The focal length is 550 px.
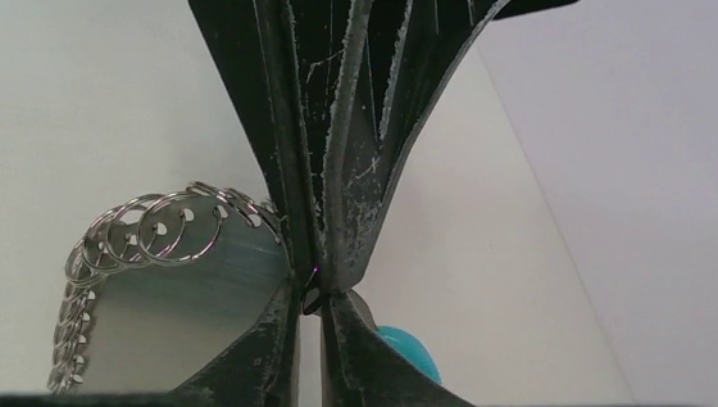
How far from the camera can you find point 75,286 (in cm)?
24.3

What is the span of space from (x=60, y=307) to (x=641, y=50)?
624mm

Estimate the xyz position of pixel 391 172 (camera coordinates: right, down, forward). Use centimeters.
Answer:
(0.8, -0.8, 14.1)

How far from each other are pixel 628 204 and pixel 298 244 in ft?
1.927

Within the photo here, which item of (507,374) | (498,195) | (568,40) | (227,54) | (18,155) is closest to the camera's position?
(227,54)

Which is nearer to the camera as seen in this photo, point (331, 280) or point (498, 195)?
point (331, 280)

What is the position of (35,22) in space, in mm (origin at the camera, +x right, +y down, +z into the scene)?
(-176, -98, 289)

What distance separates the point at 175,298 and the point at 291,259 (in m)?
0.180

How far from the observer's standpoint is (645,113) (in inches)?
24.39

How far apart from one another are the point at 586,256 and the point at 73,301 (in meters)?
0.568

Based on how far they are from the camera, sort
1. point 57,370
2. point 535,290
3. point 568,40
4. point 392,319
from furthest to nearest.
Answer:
point 568,40, point 535,290, point 392,319, point 57,370

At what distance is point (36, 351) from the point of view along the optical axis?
0.717 feet

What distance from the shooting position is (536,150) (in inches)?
27.43

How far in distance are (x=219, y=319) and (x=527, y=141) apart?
516mm

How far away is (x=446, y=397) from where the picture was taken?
75mm

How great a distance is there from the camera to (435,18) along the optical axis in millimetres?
152

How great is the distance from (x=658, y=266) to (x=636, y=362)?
0.352ft

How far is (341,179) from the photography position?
0.397 feet

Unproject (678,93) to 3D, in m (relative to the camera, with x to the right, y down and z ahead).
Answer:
(0.330, -0.113, 0.599)

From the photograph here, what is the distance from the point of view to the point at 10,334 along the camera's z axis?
8.45 inches

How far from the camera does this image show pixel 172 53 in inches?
13.86

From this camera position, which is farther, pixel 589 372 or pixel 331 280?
pixel 589 372

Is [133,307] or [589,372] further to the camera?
[589,372]
